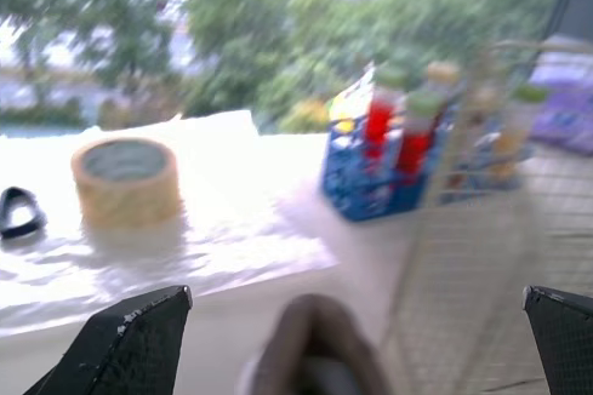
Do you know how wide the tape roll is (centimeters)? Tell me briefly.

The breadth of the tape roll is about 8.6 centimeters.

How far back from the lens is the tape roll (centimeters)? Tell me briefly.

Along the camera's viewing axis, the tape roll is 41.8 centimeters out.

